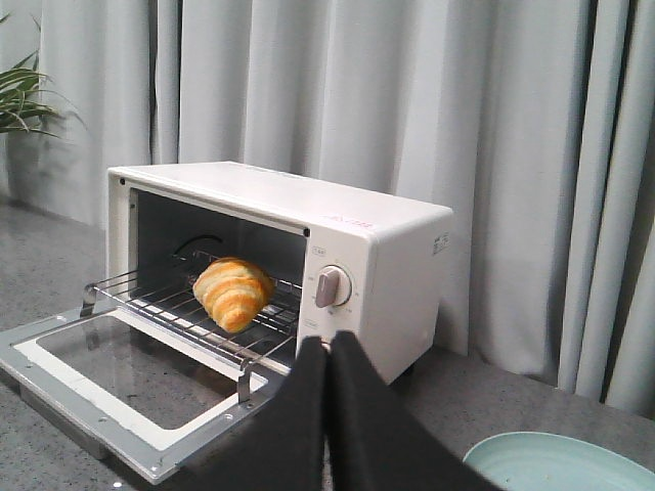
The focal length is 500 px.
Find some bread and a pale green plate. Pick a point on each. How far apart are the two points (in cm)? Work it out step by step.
Bread: at (232, 288), depth ≈ 51.0 cm
Pale green plate: at (524, 460), depth ≈ 46.8 cm
Gap across the image ≈ 31.9 cm
Depth gap = 51.0 - 46.8 = 4.2 cm
Straight-line distance = √(gap across the image² + depth gap²) = √(31.9² + 4.2²) = 32.2 cm
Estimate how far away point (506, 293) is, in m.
0.661
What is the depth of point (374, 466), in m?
0.065
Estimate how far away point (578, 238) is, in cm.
59.1
